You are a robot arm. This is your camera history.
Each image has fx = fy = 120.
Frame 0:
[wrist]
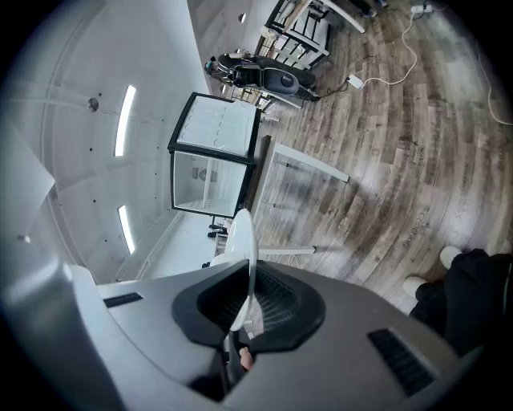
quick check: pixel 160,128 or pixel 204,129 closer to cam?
pixel 204,129
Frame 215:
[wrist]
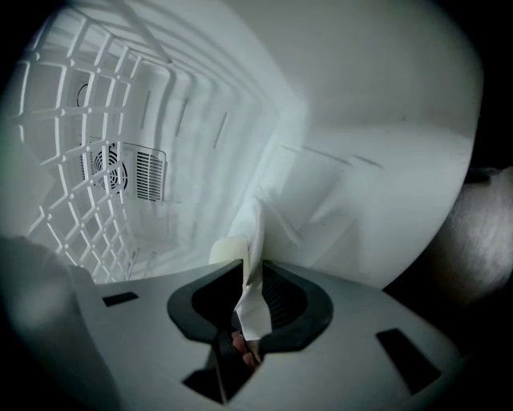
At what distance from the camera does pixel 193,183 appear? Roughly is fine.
0.2m
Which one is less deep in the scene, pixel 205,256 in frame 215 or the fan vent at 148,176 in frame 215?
the fan vent at 148,176 in frame 215
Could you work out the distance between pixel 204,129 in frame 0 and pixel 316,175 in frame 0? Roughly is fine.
1.1m
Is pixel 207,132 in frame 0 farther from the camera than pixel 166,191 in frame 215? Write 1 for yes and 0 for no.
1
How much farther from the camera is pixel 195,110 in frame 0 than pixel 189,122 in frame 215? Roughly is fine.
0.4m
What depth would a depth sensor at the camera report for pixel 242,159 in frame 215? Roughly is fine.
0.2m
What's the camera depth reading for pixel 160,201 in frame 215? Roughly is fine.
0.2m
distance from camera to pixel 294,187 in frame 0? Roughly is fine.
1.6m
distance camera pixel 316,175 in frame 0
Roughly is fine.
1.2m
